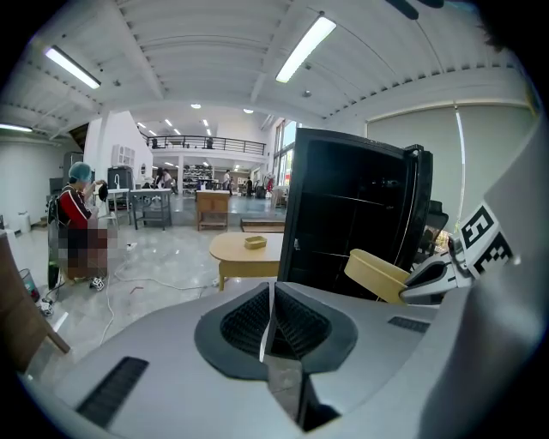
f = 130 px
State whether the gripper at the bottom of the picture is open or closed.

The gripper looks closed, with its two fingers together.

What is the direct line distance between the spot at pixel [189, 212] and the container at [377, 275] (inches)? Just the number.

114.5

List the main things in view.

Person, tables, black cabinet, chair, ceiling lights, gripper, railing

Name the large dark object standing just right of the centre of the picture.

It is a black, open-fronted cabinet with shelves.

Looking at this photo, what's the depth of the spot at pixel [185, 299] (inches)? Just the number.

31.8

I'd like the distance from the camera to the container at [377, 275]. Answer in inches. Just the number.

7.4

